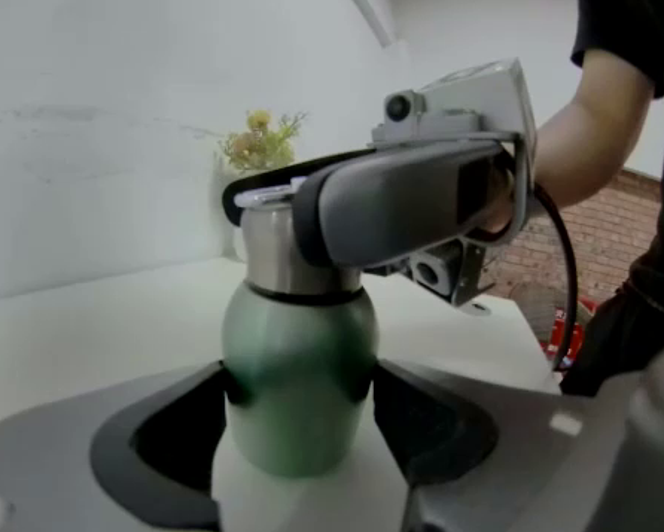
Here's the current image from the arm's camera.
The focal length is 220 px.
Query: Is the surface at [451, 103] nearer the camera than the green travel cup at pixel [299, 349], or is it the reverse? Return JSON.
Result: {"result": "green travel cup at pixel [299, 349]"}
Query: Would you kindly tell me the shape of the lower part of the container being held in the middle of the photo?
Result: Rounded, with a bulging upper part
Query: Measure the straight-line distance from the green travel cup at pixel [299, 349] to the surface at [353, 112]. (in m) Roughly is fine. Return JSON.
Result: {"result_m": 1.19}
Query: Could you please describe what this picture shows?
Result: Two grippers, one of them with a person's arm behind it, hold a green bottle with a silver top over a white surface, with flowers and a brick wall in the background.
